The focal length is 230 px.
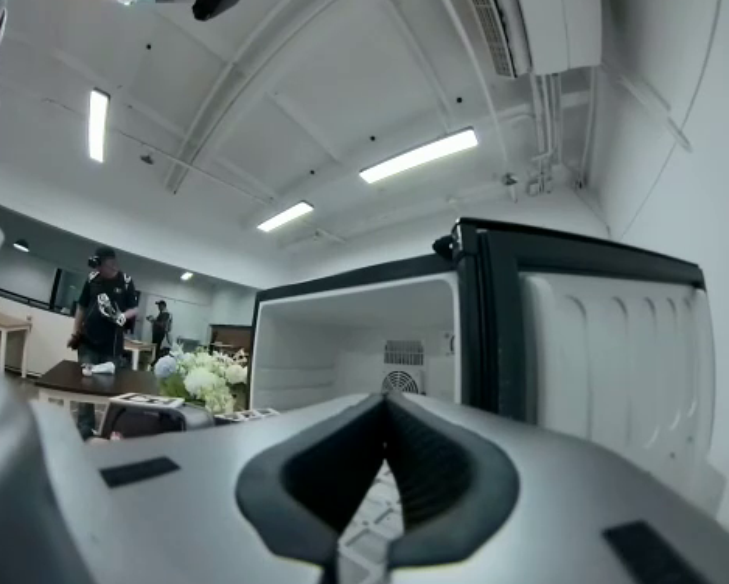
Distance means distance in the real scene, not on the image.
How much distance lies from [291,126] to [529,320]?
3.08 metres

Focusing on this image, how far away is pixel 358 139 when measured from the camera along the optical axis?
2439 mm

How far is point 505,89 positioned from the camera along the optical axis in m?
1.51

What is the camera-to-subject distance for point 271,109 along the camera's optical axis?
2091 millimetres

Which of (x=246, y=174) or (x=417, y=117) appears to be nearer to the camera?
(x=417, y=117)

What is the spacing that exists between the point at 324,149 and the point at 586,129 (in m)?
2.99

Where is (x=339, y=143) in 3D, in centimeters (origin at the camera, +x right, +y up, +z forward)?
(-33.0, 177.9, 252.3)

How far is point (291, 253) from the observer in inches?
200.09

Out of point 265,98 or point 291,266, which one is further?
point 291,266

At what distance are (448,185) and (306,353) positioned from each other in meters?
3.01

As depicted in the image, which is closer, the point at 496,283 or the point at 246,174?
the point at 496,283

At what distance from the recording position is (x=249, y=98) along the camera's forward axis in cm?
182.1

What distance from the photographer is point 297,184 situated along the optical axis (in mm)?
3298

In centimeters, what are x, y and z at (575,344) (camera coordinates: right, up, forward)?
(15.1, -4.1, 13.0)

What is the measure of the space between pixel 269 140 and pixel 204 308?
4193mm

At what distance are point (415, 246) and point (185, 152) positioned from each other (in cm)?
363.7

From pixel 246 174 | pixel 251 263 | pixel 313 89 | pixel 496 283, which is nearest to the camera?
pixel 496 283

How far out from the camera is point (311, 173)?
10.043 ft

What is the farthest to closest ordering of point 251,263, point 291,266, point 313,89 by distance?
point 291,266 > point 251,263 > point 313,89

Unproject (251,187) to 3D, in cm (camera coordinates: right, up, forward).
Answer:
(-181.0, 161.5, 333.5)

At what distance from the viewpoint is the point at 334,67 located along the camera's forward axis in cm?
163.2

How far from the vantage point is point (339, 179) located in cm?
281.0

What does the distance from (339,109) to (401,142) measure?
2.584ft
